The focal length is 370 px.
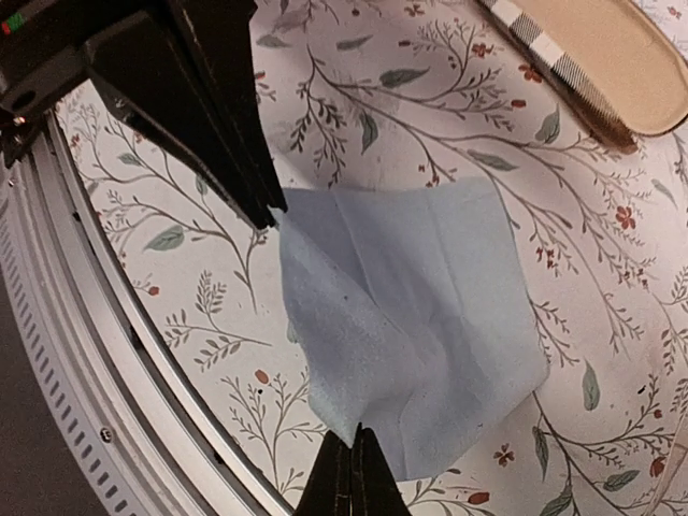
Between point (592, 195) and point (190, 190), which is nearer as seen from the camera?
point (592, 195)

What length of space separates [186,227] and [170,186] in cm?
3.4

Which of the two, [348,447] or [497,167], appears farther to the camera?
[497,167]

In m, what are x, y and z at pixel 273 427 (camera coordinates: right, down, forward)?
(-0.037, 0.088, 0.173)

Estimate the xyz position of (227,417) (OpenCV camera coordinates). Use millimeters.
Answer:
(-64, 87, 178)

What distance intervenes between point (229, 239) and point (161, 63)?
133 mm

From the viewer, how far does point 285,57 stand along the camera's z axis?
224 mm

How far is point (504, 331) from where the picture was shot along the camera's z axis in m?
0.160

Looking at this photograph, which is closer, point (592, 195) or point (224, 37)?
point (224, 37)

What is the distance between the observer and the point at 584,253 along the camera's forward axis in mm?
163

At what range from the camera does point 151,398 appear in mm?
188

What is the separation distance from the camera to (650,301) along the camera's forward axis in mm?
150

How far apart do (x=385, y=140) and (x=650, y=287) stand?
0.171 metres

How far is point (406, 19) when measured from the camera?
8.44 inches

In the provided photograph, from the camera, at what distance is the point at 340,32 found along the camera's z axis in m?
0.221

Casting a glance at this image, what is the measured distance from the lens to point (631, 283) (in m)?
0.155

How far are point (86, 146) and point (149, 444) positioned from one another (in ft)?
0.782

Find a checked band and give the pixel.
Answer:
(559, 67)
